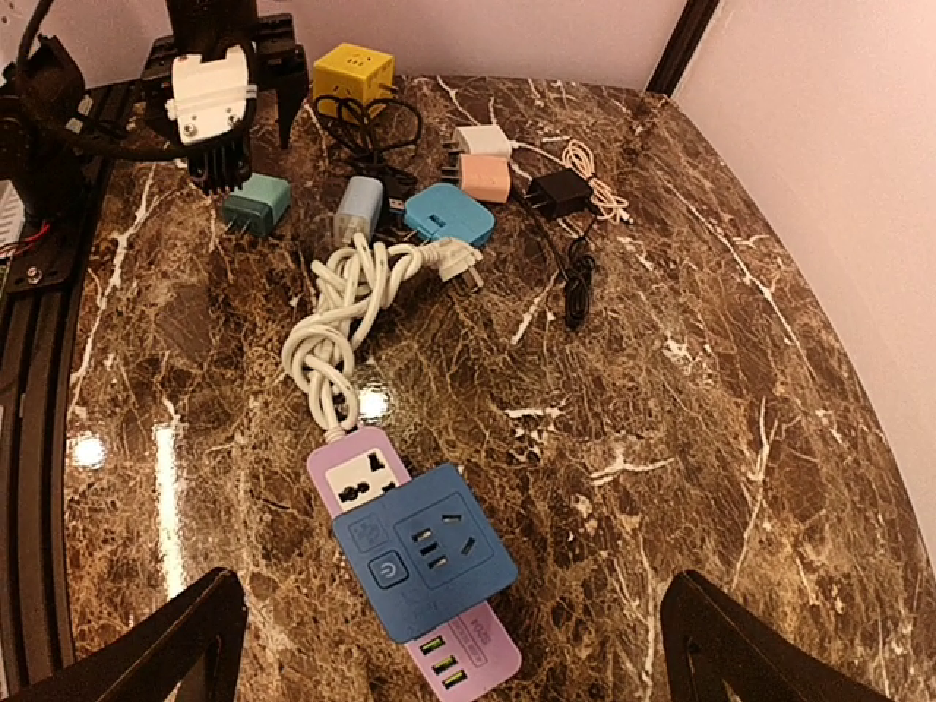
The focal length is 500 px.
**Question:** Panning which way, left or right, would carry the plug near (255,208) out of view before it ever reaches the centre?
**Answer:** right

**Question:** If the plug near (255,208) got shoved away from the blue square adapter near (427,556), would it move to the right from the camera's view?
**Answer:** no

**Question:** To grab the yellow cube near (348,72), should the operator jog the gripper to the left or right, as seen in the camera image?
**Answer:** left

